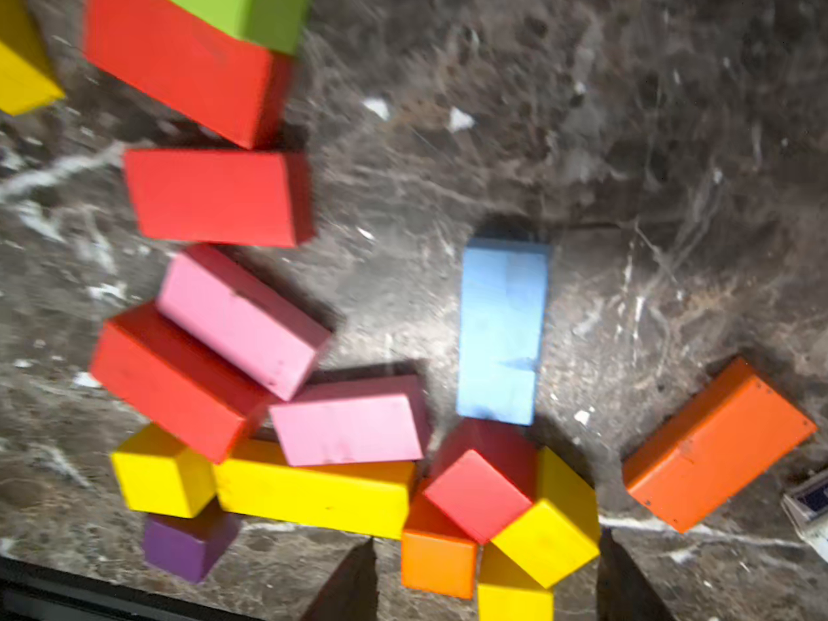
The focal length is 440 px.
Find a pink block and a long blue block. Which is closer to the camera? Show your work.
Pink block: pixel (216, 300), depth ≈ 16.4 cm
Long blue block: pixel (504, 267), depth ≈ 14.3 cm
Comparison: 14.3 < 16.4
Closer to the camera: long blue block
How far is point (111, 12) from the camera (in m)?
0.135
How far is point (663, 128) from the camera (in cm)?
13.6
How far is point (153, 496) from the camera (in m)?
0.185
